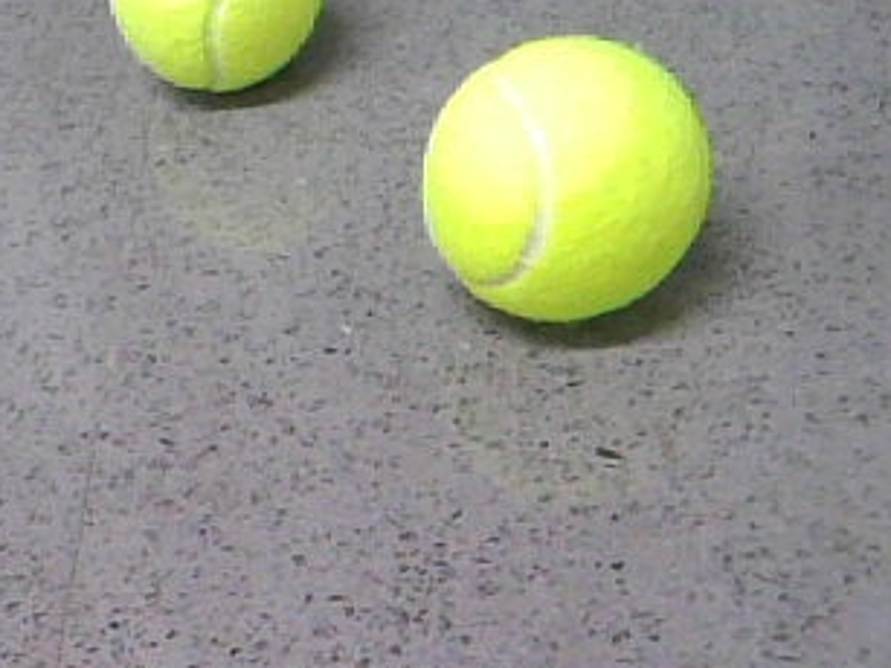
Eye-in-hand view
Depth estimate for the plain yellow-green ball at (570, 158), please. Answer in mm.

approximately 318 mm

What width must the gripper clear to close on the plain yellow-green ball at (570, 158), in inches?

approximately 2.6 in

